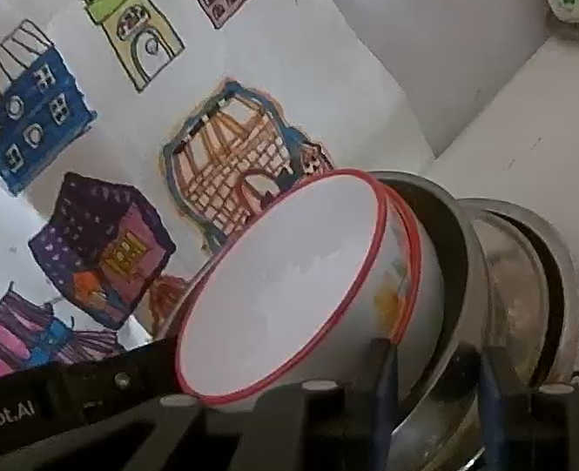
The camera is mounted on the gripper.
**When you look at this picture and think about how far things are from the camera, which would you say is nearer, the tilted white bowl seen at column 295, row 286 or the point at column 38, row 37? Use a full sentence.**
Of the two, the tilted white bowl seen at column 295, row 286 and the point at column 38, row 37, the one nearest the camera is the tilted white bowl seen at column 295, row 286.

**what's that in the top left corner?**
It's a hand-drawn blue building with round windows, on a white background.

**Work out how far the steel bowl seen at column 455, row 296 is from the camera's viewpoint. Use centimeters. Use a full sentence.**
Seen from the camera, the steel bowl seen at column 455, row 296 lies at a depth of 15.3 cm.

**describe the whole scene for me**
White dishes with red rims sit tilted inside a metal bowl, with more round metalware to the right. Behind them is a white surface covered in colorful hand-drawn buildings. Black gripper parts fill the bottom of the view.

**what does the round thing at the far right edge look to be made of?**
It looks like shiny silver-grey metal, probably steel.

**Depth to the point at column 288, row 90, please. Use centimeters. Use a full sentence.**
The depth of the point at column 288, row 90 is 33.8 cm.

